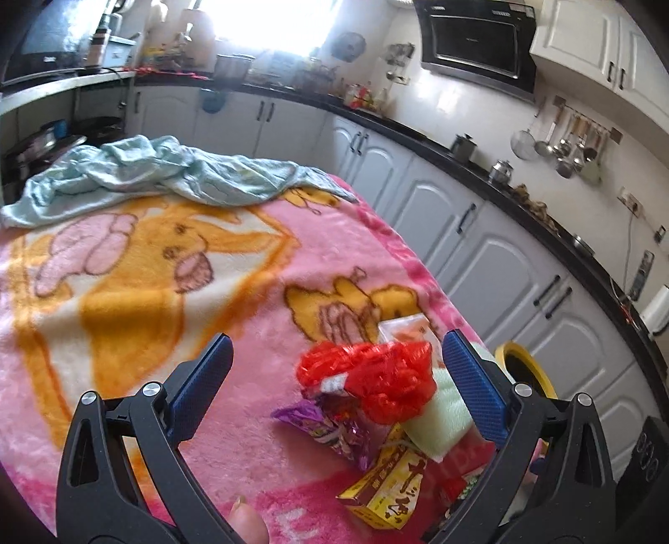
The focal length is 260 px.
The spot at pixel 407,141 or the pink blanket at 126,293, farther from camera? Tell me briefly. That's the spot at pixel 407,141.
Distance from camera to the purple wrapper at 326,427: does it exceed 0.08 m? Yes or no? yes
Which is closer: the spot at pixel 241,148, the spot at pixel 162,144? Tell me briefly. The spot at pixel 162,144, I think.
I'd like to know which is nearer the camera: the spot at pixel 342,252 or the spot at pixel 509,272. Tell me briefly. The spot at pixel 342,252 is closer.
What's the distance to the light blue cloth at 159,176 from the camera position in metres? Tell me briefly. Approximately 0.351 m.
